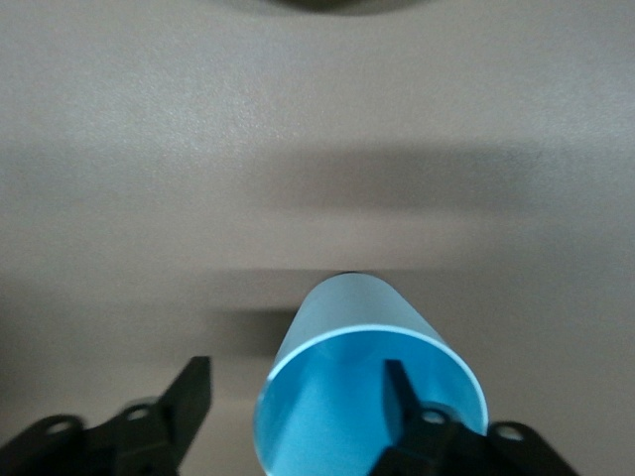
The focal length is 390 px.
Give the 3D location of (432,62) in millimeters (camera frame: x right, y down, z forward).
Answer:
(51, -82, 174)

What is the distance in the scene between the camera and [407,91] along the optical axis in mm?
177

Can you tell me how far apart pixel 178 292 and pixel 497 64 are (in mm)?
191

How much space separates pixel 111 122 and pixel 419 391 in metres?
0.190

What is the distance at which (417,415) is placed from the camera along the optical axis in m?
0.113

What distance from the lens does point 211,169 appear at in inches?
7.33

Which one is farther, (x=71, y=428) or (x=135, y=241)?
(x=135, y=241)

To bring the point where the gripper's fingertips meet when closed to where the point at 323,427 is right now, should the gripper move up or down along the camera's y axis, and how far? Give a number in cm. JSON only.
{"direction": "down", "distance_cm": 2.0}

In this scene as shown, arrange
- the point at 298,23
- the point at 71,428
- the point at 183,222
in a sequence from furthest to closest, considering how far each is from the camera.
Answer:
the point at 183,222, the point at 298,23, the point at 71,428

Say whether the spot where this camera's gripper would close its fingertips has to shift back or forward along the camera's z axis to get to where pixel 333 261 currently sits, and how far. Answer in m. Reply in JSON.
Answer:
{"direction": "forward", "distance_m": 0.033}

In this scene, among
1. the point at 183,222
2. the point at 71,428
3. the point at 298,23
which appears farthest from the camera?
the point at 183,222

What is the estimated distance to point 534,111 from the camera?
17.9 centimetres

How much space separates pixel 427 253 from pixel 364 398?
0.260ft

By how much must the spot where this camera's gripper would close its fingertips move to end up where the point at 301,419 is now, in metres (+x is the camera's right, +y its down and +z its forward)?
(0.002, 0.015, 0.003)

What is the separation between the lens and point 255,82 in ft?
0.580

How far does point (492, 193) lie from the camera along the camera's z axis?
7.40 inches

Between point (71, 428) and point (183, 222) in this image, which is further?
point (183, 222)

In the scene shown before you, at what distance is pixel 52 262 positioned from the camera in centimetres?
19.8

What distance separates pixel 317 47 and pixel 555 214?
14.1cm

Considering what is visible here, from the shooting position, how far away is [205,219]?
0.192 m

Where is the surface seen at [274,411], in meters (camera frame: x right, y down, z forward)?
(-0.018, 0.065, 0.149)

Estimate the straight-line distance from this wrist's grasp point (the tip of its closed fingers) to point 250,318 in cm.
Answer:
5.3

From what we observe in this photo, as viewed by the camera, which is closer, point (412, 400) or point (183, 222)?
point (412, 400)

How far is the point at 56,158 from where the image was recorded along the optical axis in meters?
0.185

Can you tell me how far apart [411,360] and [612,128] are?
0.146 m

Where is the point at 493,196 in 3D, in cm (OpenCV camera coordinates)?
(8.5, -2.2, 18.8)

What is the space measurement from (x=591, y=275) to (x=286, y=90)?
180 millimetres
